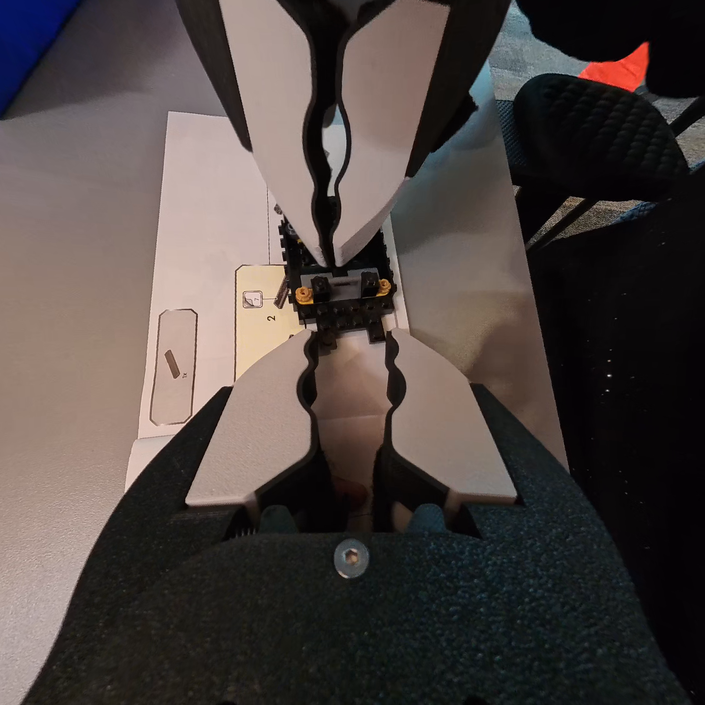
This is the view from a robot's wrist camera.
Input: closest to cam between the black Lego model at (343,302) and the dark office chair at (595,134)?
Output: the black Lego model
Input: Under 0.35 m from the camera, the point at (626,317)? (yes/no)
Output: yes
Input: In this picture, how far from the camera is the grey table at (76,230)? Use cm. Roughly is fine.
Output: ~15 cm
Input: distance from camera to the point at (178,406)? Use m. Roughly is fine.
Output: ~0.13 m
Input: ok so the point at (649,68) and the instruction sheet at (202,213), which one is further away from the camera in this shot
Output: the point at (649,68)
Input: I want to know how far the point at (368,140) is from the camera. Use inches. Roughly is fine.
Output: ~4 in
